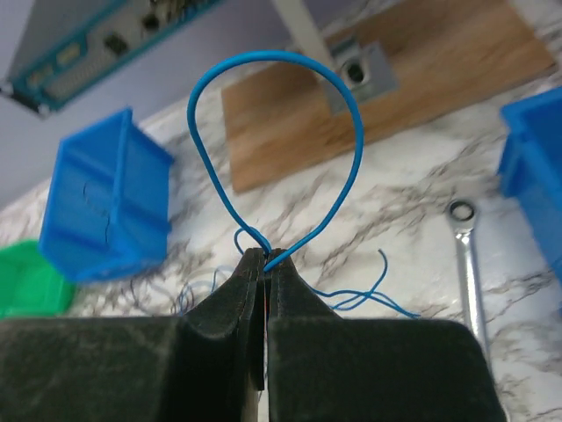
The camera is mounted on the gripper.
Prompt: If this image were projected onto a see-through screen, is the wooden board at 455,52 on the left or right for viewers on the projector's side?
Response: Right

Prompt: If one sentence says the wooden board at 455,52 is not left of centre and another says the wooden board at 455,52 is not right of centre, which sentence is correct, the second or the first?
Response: The first

